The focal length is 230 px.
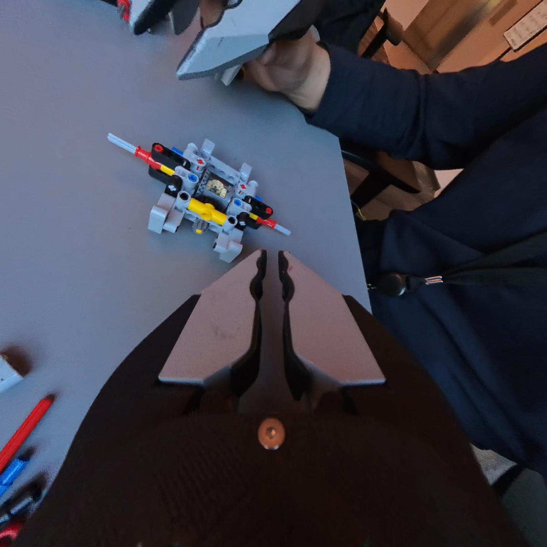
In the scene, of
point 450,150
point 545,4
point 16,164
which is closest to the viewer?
point 16,164

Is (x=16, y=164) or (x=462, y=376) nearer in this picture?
(x=16, y=164)

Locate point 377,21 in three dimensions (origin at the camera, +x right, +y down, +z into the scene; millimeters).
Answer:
(1663, -4047, 3686)

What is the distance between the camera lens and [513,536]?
0.133 ft

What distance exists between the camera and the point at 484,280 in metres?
0.219

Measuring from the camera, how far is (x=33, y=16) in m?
0.160

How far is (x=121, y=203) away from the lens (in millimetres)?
146

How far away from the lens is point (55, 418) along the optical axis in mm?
99

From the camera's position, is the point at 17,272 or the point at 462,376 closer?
the point at 17,272

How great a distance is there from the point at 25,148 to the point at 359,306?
197mm

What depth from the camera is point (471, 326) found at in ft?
0.742

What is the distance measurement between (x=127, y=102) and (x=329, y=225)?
0.200 metres

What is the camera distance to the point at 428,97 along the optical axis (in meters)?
0.315

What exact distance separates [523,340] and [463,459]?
0.750ft

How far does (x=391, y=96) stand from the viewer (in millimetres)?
302

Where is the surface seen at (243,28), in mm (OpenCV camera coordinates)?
(-18, -145, 136)

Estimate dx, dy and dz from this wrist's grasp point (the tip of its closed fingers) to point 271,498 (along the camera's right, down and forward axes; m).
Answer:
(0.000, 0.056, -0.111)

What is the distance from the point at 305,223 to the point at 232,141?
103mm

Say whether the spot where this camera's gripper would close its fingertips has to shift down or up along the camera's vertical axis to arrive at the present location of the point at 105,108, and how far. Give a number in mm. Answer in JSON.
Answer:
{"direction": "up", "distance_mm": 102}

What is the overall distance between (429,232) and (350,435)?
289mm

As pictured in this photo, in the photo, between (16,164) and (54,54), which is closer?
(16,164)

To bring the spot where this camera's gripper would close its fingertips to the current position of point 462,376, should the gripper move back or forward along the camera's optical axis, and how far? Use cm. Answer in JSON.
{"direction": "forward", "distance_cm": 7.9}

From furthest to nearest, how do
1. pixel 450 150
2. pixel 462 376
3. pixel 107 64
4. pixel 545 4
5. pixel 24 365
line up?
pixel 545 4
pixel 450 150
pixel 462 376
pixel 107 64
pixel 24 365

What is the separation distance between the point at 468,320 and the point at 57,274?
32.8cm

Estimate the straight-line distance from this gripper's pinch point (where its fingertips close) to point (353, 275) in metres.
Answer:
0.116

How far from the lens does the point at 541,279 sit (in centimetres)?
19.2

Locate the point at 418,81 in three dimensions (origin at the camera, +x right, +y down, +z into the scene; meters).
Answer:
(0.199, -0.263, 0.315)
